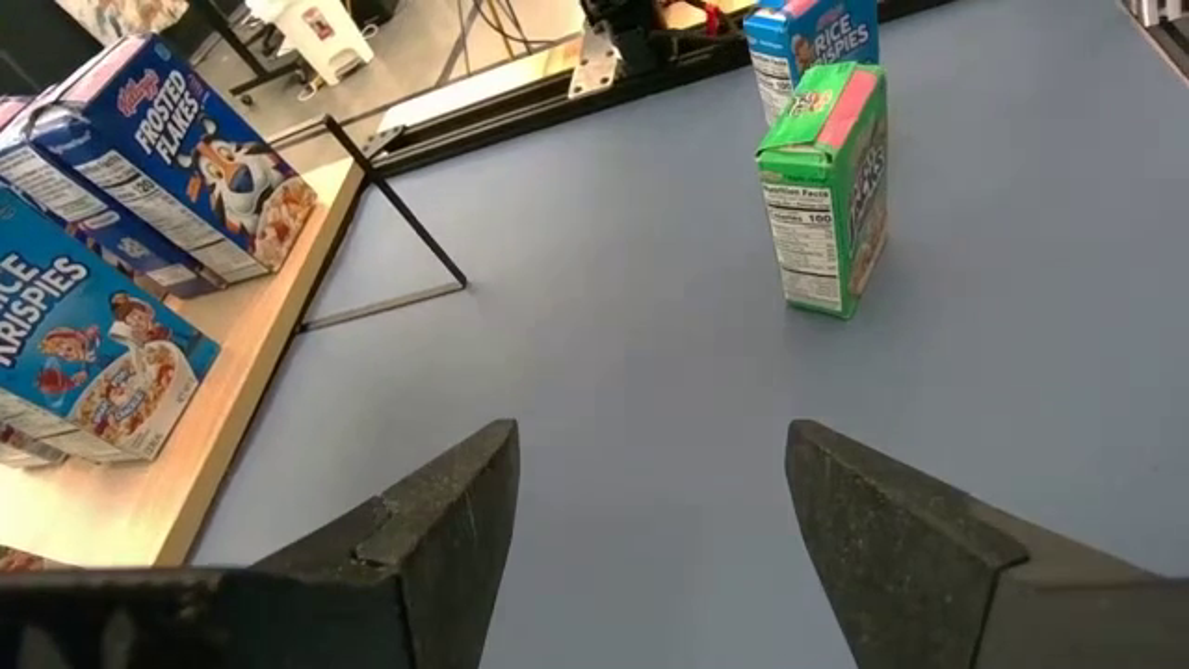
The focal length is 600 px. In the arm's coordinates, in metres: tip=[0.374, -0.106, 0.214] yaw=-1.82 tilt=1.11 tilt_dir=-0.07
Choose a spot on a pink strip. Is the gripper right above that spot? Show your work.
Pink strip: at (857, 91)
Spot straight below the gripper: below the picture
Error right in the picture ≈ 0.092 m
Error up in the picture ≈ 0.225 m
Picture right, in the arm's axes = (cos(yaw), sin(yaw)) = (cos(-1.82), sin(-1.82)) = (-0.247, -0.969)
Picture up, in the arm's axes = (-sin(yaw), cos(yaw)) = (0.969, -0.247)
Move = error right · picture right + error up · picture up = 0.092 · (-0.247, -0.969) + 0.225 · (0.969, -0.247) = (0.195, -0.145) m
Goal = tip + move = (0.374, -0.106) + (0.195, -0.145) = (0.569, -0.251) m
Distance to move = √(0.195² + (-0.145)²) = 0.243 m
Lined up (within 0.02 m)? 0.243 ≥ 0.02, so no
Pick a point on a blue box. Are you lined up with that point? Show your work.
Blue box: at (807, 34)
Spot straight below the gripper: below the picture
Error right in the picture ≈ 0.091 m
Error up in the picture ≈ 0.325 m
Picture right, in the arm's axes = (cos(yaw), sin(yaw)) = (cos(-1.82), sin(-1.82)) = (-0.247, -0.969)
Picture up, in the arm's axes = (-sin(yaw), cos(yaw)) = (0.969, -0.247)
Move = error right · picture right + error up · picture up = 0.091 · (-0.247, -0.969) + 0.325 · (0.969, -0.247) = (0.292, -0.168) m
Goal = tip + move = (0.374, -0.106) + (0.292, -0.168) = (0.666, -0.274) m
Distance to move = √(0.292² + (-0.168)²) = 0.337 m
Lined up (within 0.02 m)? 0.337 ≥ 0.02, so no
